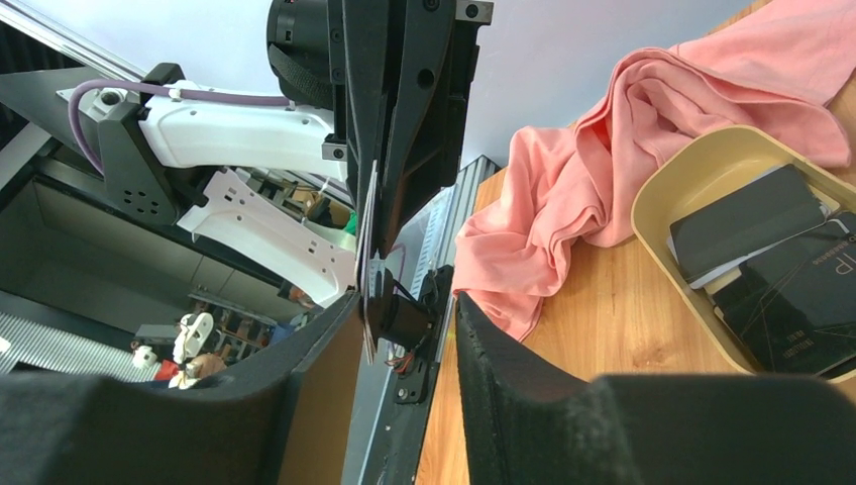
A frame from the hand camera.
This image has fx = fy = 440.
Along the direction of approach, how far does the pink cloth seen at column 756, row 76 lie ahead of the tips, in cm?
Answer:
23.3
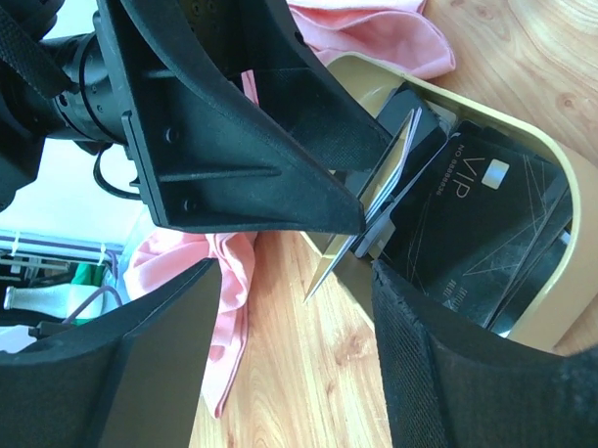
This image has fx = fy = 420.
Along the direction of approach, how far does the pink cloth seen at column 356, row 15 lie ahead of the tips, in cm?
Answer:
16.9
